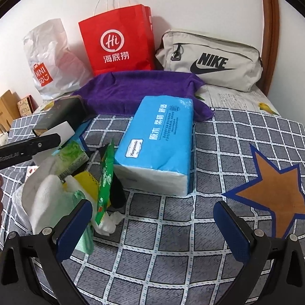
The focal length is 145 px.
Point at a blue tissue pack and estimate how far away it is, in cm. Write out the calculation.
Pixel: (161, 143)
Edge pixels: (118, 145), (193, 146)
Size in the image = √((193 - 118)² + (146 - 145)²) = 75 px
Real size ≈ 9.0 cm
Distance = focal length × real size / size in the image = 145 × 9.0 / 75 = 17.4 cm
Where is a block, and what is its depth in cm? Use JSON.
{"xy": [62, 131], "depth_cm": 20.3}
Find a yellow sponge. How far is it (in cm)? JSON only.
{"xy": [86, 181], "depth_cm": 17.7}
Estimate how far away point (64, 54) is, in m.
0.338
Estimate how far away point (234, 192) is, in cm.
17.2
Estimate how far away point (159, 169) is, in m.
0.147
